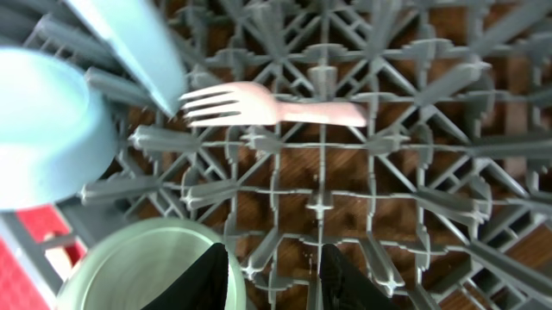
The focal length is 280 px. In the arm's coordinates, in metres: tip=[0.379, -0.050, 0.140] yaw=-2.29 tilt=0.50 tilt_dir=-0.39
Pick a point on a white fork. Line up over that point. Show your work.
White fork: at (268, 109)
Where the gripper would land: (303, 202)
Offset right in the picture ≈ -0.012 m
Offset up in the picture ≈ 0.061 m
Picture right, in the arm's axes = (cos(yaw), sin(yaw)) = (cos(-2.29), sin(-2.29)) = (-0.659, -0.752)
Picture up, in the arm's axes = (-sin(yaw), cos(yaw)) = (0.752, -0.659)
Move = offset right × picture right + offset up × picture up = -0.012 × (-0.659, -0.752) + 0.061 × (0.752, -0.659) = (0.054, -0.031) m
Goal = tip + move = (0.379, -0.050) + (0.054, -0.031) = (0.433, -0.081) m
Length of the move = √(0.054² + (-0.031)²) = 0.062 m
Already lined up (within 0.02 m)? 0.062 ≥ 0.02, so no
